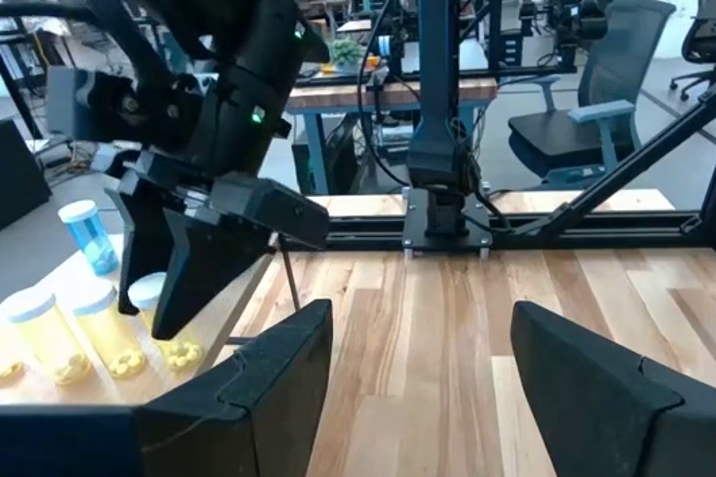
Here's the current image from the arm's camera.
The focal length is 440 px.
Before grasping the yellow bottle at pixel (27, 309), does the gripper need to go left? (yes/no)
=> yes
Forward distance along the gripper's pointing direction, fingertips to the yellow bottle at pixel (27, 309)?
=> 12.5 centimeters
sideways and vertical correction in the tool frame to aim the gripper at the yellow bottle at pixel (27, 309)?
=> left: 22.1 centimeters and down: 6.4 centimeters
